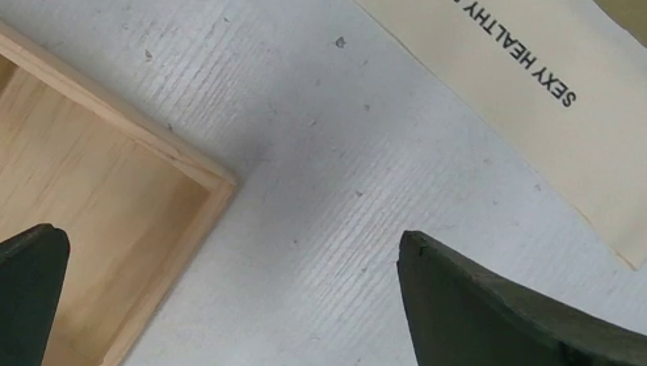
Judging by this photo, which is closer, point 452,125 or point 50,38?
point 50,38

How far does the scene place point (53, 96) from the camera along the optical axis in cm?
24.0

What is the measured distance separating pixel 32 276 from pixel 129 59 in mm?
149

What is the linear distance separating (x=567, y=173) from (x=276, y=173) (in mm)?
136

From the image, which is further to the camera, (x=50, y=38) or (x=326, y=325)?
(x=326, y=325)

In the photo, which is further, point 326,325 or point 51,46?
point 326,325

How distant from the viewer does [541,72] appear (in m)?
0.272

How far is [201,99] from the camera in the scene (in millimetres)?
252

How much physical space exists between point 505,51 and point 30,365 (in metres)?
0.232

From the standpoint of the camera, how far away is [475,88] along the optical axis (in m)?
0.269

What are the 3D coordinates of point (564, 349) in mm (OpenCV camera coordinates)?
(31, 21, 77)

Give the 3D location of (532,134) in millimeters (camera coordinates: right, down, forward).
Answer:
(95, -22, 275)

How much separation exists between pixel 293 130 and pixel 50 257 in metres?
0.145

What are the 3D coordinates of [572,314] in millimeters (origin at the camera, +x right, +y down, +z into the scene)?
(39, 21, 96)

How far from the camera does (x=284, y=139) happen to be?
0.853 ft

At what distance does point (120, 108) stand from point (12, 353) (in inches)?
4.76

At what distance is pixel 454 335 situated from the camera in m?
0.112

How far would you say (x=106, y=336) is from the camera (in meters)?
0.255

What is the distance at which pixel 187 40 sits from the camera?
24.8 cm

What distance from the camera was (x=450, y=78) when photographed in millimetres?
266
